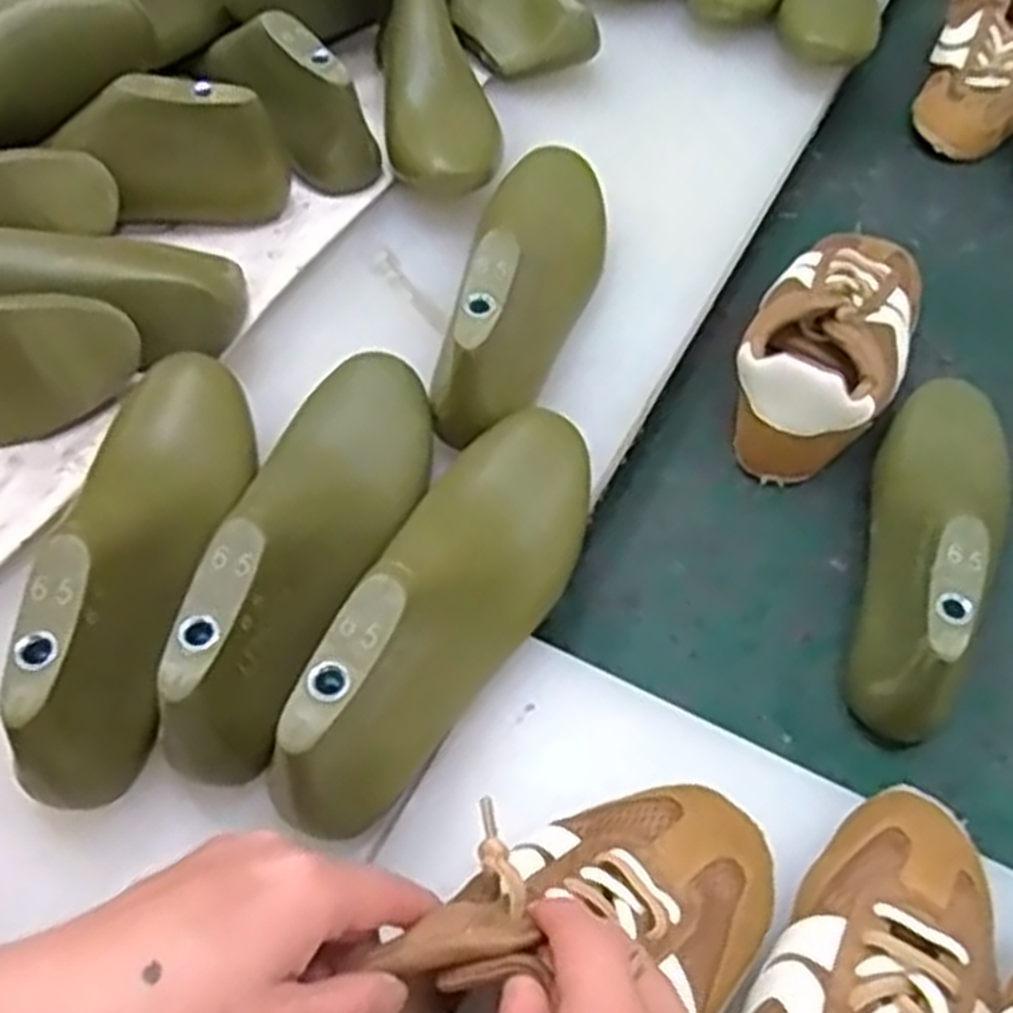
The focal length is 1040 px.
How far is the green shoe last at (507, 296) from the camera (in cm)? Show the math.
Edge pixels: (551, 145), (463, 447)
True size ≈ 18.1 cm
Apparent size = √((551 − 463)² + (447 − 145)²) = 315 px
Distance from the camera = focal length × true size / apparent size = 1040 × 18.1 / 315 = 59.8 cm
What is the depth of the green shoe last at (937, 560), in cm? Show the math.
Edge pixels: (955, 378), (907, 743)
True size ≈ 19.9 cm
Apparent size = √((955 − 907)² + (743 − 378)²) = 368 px
Distance from the camera = focal length × true size / apparent size = 1040 × 19.9 / 368 = 56.2 cm
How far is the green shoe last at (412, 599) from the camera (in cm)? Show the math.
Edge pixels: (576, 426), (284, 821)
True size ≈ 22.3 cm
Apparent size = √((576 − 284)² + (821 − 426)²) = 491 px
Distance from the camera = focal length × true size / apparent size = 1040 × 22.3 / 491 = 47.2 cm
